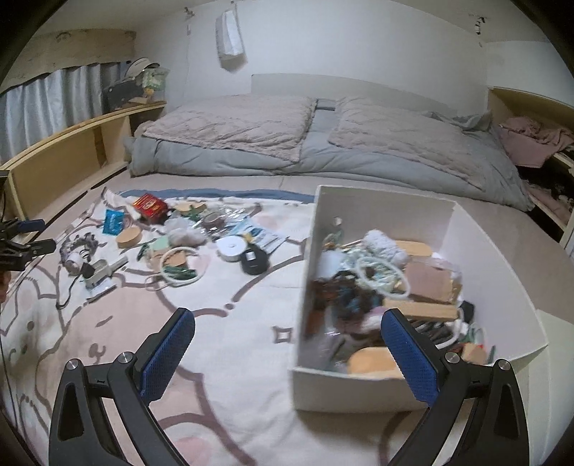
### please estimate depth for the spot at 445,110
A rough figure will do.
33 in

### Which is nearer to us in this shot, the half-filled white box seen at 380,201 or the spot at 228,95?
the half-filled white box seen at 380,201

### which of the spot at 180,301 and the spot at 329,210 does the camera see from farther away
the spot at 329,210

### Camera-to-spot at 234,159 range? A rough figure will do.
29 in

